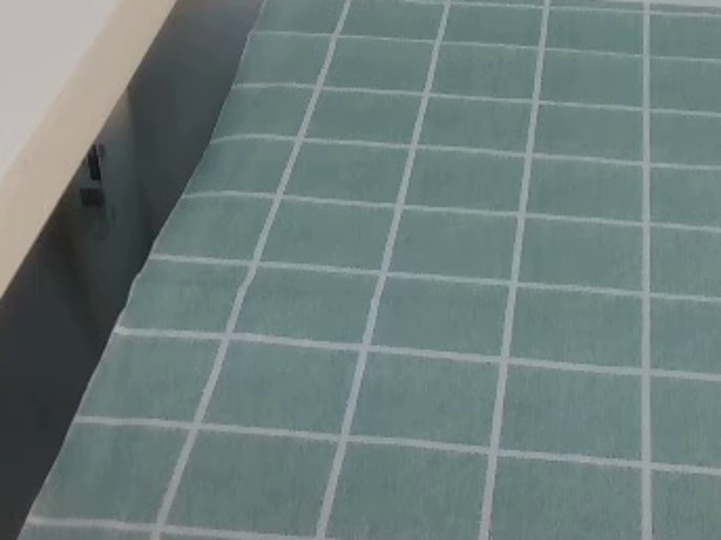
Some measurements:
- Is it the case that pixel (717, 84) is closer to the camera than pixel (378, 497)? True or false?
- False.
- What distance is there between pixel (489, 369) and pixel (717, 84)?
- About 205 mm.
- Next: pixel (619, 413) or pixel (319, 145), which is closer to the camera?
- Pixel (619, 413).
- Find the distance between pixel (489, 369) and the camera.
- About 423 mm.
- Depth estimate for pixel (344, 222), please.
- About 485 mm.
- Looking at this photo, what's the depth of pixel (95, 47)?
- About 479 mm.
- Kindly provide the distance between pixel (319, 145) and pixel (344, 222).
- About 53 mm.
